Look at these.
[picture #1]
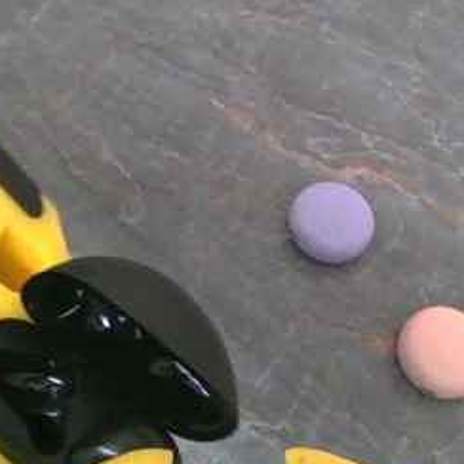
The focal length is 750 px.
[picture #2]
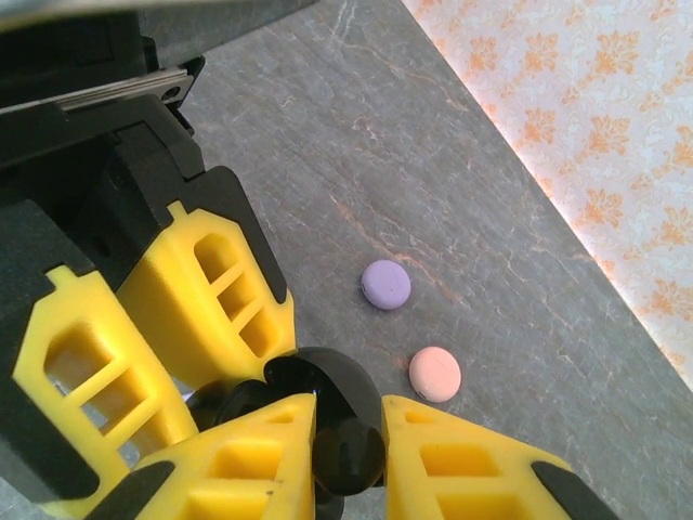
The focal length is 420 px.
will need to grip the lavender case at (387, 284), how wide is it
4.9 cm
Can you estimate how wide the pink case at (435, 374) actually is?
4.9 cm
